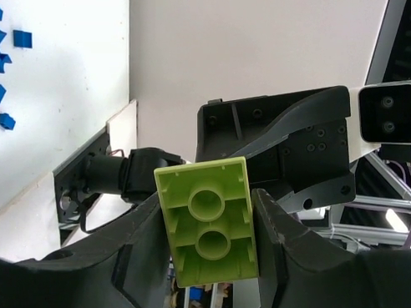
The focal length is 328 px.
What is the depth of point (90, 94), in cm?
51.9
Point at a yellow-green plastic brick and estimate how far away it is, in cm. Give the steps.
Location: (205, 213)
Opposite edges: (199, 163), (216, 282)
Span in the image = sqrt((216 - 199)^2 + (282 - 163)^2) = 120 px
True span ≈ 4.5 cm
Distance = focal length * true span / span in the image = 328 * 4.5 / 120 = 12.3 cm
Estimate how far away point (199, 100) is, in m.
0.77
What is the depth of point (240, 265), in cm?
12.8
